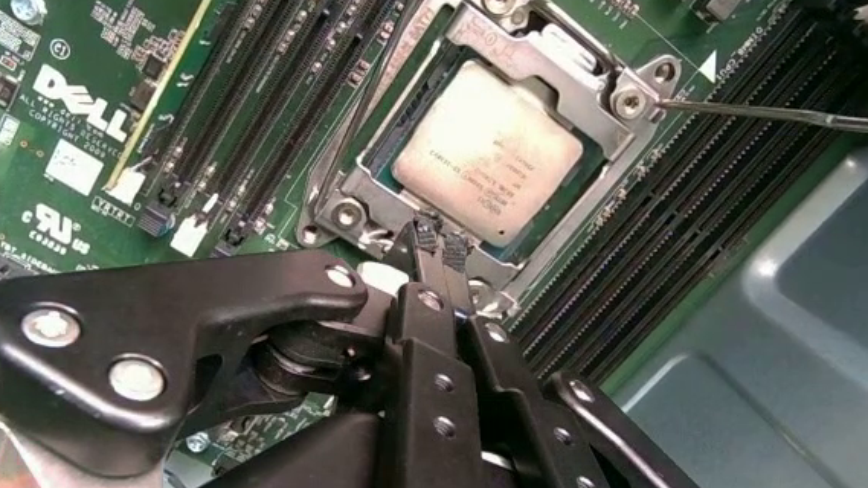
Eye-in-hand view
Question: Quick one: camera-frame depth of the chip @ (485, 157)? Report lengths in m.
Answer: 0.167

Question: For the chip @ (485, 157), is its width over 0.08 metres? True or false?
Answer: False

